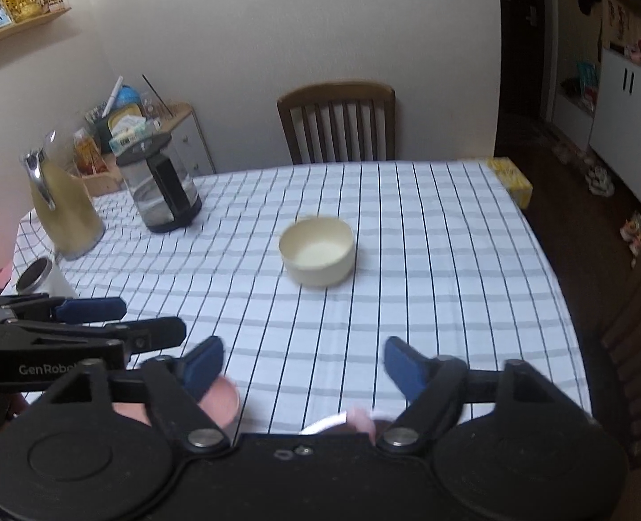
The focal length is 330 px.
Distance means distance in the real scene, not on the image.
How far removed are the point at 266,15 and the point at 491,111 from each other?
0.956 meters

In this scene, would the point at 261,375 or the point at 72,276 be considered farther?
the point at 72,276

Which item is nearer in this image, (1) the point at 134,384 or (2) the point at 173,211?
(1) the point at 134,384

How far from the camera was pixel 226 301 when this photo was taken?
0.488 meters

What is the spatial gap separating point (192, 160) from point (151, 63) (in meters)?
0.488

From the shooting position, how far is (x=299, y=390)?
373mm

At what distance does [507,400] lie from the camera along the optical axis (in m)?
0.065

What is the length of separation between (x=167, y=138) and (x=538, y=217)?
5.947 feet

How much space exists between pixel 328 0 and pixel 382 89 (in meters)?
0.394

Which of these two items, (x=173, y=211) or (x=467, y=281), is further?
(x=173, y=211)

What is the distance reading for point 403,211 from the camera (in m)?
0.579

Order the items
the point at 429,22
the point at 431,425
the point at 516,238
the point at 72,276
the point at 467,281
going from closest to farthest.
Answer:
1. the point at 431,425
2. the point at 467,281
3. the point at 516,238
4. the point at 72,276
5. the point at 429,22

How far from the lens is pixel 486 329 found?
1.280 ft

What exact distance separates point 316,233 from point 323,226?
1.7 centimetres

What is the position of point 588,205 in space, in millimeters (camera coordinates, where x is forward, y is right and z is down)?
(1576, 1708, -351)

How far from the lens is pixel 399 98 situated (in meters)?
1.166

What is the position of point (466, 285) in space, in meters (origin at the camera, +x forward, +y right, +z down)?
(0.447, 0.211, 0.035)

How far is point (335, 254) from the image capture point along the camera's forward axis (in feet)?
1.720

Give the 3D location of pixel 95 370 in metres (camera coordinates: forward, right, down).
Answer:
(0.072, -0.061, 0.030)

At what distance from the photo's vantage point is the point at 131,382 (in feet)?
0.246

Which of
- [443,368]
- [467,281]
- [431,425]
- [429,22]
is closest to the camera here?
[431,425]

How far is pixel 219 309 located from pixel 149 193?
0.298 metres

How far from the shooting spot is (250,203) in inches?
26.31
